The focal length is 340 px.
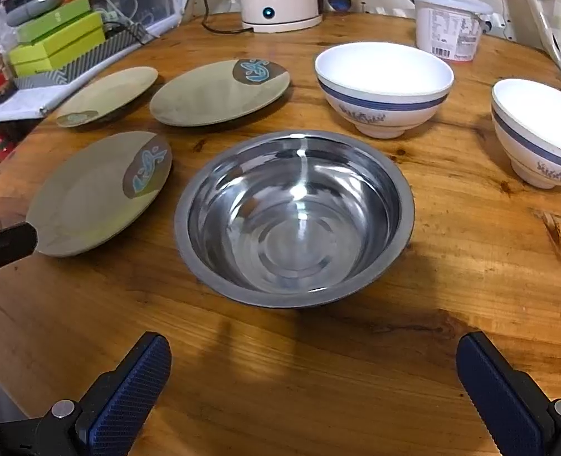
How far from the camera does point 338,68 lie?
265mm

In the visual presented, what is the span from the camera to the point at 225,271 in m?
0.181

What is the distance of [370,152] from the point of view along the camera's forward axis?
201 mm

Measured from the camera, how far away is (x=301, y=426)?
14.0cm

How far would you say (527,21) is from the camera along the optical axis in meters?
0.455

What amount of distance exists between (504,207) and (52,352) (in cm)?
33.0

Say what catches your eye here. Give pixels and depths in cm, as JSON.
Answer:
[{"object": "steel bowl", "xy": [294, 217], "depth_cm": 22.1}]

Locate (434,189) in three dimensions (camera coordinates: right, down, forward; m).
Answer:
(0.111, -0.029, 0.229)

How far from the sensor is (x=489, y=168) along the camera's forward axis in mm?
239

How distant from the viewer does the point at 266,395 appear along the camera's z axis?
153 millimetres

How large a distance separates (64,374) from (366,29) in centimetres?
59.7

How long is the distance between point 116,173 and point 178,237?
15.6 centimetres

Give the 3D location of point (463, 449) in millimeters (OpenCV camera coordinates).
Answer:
(82, 103, 118)

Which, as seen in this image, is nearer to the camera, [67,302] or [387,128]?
[67,302]

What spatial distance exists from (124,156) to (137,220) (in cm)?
8.9

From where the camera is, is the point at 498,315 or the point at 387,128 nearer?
the point at 498,315

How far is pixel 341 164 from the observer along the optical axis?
0.212 m

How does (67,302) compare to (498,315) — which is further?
(67,302)
